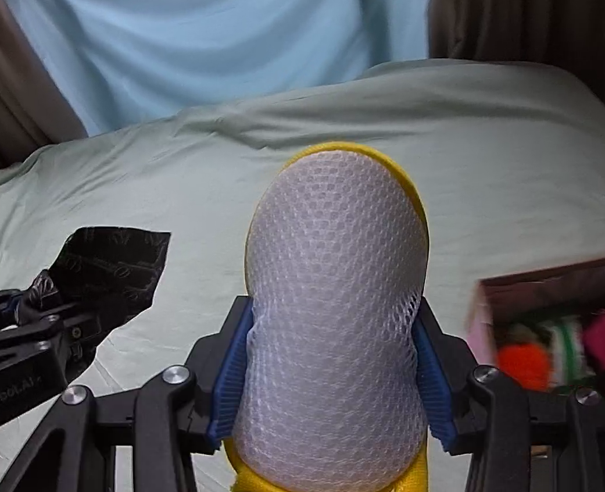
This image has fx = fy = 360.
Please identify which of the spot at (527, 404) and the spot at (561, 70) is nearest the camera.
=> the spot at (527, 404)
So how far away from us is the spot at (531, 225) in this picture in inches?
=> 16.8 inches
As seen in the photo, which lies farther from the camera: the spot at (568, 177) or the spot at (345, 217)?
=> the spot at (568, 177)
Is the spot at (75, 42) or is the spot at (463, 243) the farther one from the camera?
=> the spot at (75, 42)
